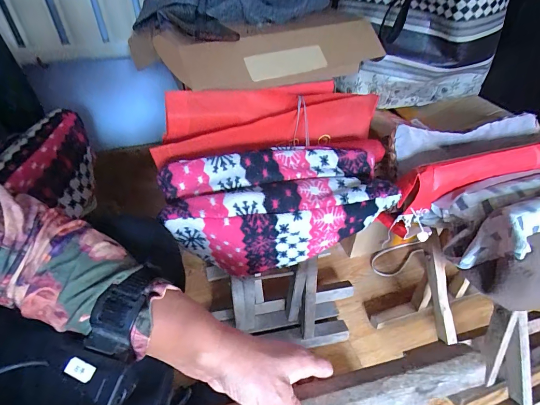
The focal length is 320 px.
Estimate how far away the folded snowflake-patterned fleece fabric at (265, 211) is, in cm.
46.8
